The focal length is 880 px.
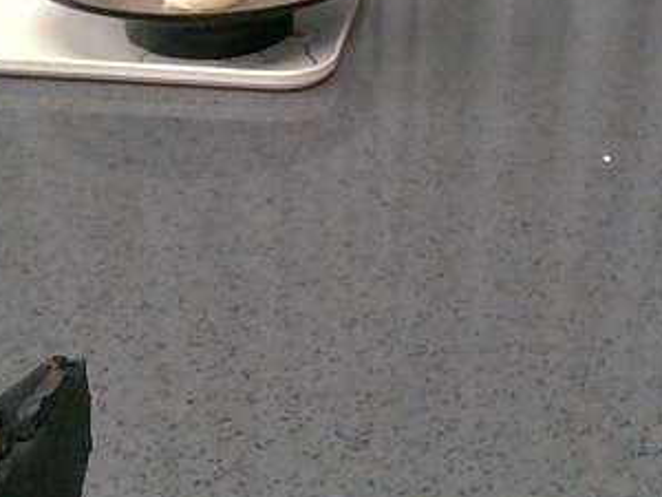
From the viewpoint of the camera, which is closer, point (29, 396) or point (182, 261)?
point (29, 396)

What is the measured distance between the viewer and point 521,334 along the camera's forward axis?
1.094ft

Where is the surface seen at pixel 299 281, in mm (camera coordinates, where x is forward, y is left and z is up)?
(364, 13, -13)

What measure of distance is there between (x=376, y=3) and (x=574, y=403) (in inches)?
17.10

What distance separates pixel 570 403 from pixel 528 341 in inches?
1.32

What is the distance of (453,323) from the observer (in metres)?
0.339

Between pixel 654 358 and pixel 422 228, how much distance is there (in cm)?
11.9

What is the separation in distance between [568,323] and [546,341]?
0.015 metres

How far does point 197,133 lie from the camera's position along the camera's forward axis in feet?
1.567

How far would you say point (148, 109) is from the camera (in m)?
0.502

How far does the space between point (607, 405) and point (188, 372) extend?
0.147 meters

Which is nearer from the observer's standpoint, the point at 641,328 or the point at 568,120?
the point at 641,328

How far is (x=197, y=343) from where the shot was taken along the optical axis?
0.333 m

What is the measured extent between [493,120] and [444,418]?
0.234 metres

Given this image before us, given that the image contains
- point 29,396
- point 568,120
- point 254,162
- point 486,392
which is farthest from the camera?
point 568,120

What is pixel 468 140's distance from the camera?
0.466 m

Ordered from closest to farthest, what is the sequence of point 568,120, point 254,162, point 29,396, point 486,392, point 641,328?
1. point 29,396
2. point 486,392
3. point 641,328
4. point 254,162
5. point 568,120

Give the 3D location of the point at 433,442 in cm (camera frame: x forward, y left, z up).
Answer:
(28.9, -3.3, -6.3)

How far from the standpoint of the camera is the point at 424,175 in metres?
0.435

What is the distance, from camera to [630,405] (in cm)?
30.1

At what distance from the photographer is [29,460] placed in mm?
87

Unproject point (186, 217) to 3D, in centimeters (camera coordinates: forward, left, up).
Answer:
(40.6, 6.6, 1.5)
